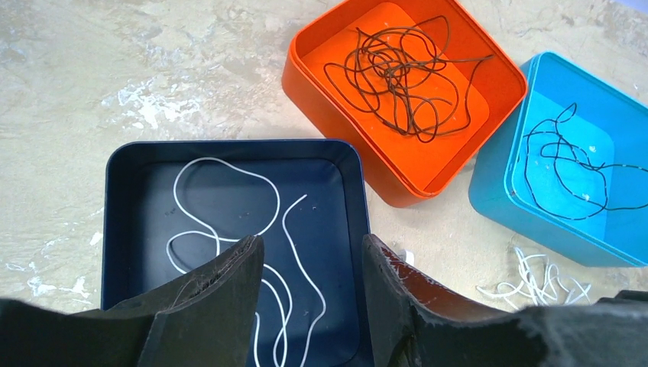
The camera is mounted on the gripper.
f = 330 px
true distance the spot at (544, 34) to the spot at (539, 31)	0.8 centimeters.
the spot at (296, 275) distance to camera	28.8 centimeters.
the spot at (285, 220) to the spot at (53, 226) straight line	18.0 centimeters.
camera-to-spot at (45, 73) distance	27.4 centimeters.
